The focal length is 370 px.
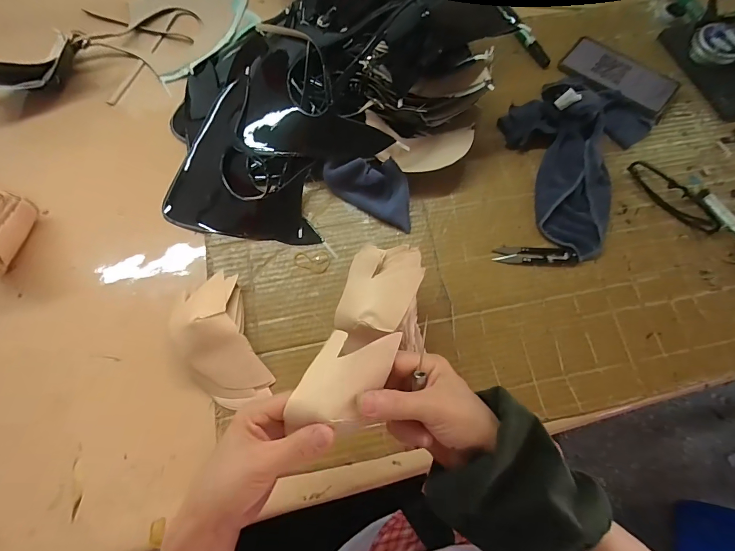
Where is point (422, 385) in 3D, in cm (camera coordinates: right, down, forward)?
(4.3, 8.6, 29.5)

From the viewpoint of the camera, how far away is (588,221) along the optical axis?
0.499m

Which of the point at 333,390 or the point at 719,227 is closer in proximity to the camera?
the point at 333,390

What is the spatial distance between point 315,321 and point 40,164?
46.6cm

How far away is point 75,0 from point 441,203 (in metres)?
0.846

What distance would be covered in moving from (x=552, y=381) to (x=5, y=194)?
689 millimetres

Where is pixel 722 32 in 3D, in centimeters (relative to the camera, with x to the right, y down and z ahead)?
(53.9, -36.9, 56.9)

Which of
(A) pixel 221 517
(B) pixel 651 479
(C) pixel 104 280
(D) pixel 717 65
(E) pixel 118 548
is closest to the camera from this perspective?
(A) pixel 221 517

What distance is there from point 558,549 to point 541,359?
21.3 centimetres

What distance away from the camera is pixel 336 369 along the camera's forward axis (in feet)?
0.937

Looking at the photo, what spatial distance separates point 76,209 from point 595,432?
1.443 meters

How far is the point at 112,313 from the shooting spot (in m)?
0.451

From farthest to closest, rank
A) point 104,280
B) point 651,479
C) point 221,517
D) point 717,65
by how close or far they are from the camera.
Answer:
1. point 651,479
2. point 717,65
3. point 104,280
4. point 221,517

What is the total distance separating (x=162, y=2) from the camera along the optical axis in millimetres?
617

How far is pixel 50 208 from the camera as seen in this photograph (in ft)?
1.669

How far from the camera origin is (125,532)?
38.6 centimetres

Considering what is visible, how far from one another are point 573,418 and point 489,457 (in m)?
0.216

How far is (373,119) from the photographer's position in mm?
510

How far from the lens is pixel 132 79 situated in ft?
1.896

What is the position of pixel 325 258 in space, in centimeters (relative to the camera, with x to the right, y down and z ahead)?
(-5.5, -2.2, 48.4)

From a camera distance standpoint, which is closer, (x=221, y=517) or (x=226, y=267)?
(x=221, y=517)

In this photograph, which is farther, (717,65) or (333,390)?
(717,65)

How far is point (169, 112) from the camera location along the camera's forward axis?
0.565 m
